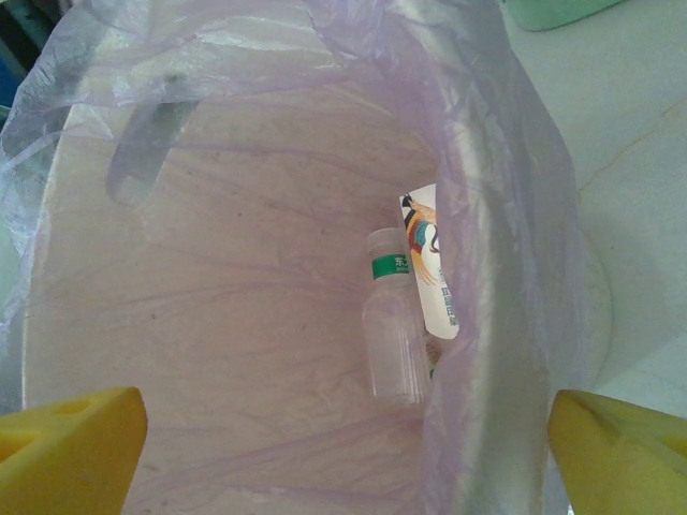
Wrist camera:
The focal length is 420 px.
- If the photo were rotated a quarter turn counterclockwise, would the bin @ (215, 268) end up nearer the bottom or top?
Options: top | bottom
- bottom
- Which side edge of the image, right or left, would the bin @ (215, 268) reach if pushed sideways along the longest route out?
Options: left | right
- right
